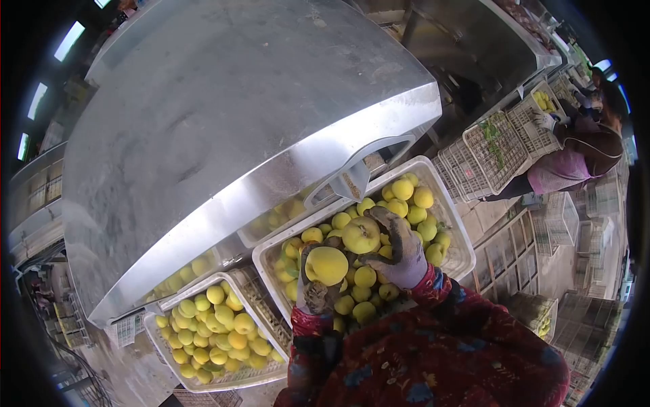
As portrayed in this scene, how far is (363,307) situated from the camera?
1.737 ft

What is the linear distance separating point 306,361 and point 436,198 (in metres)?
0.539

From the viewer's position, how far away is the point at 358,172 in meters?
0.414

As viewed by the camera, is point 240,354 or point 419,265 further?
point 240,354

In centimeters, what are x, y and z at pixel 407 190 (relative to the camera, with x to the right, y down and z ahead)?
(21.8, -6.0, 53.5)

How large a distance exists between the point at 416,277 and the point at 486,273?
1.701 metres

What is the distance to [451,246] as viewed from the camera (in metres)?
0.569

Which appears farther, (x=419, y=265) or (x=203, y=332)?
(x=203, y=332)

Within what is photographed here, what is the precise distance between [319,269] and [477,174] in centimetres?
99.5

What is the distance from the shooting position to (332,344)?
0.315 metres

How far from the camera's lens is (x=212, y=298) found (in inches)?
21.50

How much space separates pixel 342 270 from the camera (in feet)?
1.005

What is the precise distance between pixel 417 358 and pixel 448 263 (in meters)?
0.456

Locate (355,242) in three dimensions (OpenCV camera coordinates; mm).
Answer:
(44, 46, 315)

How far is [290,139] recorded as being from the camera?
190 millimetres

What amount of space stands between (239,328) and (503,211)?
195.6cm

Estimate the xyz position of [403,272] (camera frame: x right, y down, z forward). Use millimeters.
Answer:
(116, 92, 292)

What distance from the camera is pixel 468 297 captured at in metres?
0.292

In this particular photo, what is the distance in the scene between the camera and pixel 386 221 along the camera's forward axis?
0.301m

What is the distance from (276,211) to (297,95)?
1.261 ft
